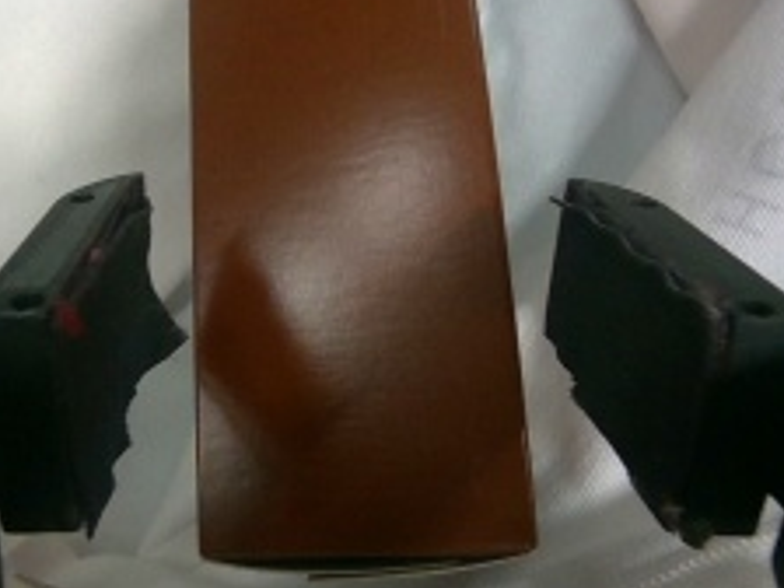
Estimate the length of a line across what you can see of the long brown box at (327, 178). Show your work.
True span ≈ 4.7 cm
Edge pixels: (197, 181), (494, 175)
Apparent span = √((494 − 197)² + (181 − 175)²) = 297 px
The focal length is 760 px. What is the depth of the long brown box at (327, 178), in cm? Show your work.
Depth = focal length × true span / apparent span = 760 × 4.7 / 297 = 12.0 cm
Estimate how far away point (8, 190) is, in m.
0.192
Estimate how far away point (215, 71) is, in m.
0.129
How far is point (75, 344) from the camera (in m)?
0.077
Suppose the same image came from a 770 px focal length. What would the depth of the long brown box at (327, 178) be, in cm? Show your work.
Depth = focal length × true span / apparent span = 770 × 4.7 / 297 = 12.2 cm
